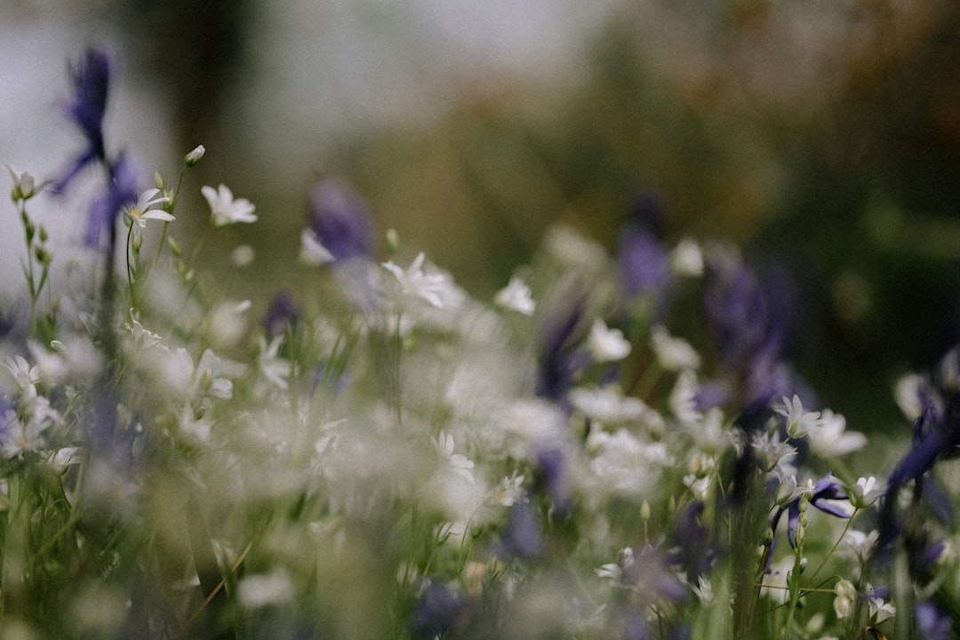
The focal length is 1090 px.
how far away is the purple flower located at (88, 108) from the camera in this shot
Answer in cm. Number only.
31.9
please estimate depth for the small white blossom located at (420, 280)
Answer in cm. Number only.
36.6
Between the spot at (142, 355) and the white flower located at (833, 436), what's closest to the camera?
spot at (142, 355)
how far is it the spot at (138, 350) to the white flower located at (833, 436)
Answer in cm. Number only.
22.4
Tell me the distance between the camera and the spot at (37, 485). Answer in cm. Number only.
32.0
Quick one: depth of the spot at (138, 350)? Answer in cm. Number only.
30.7
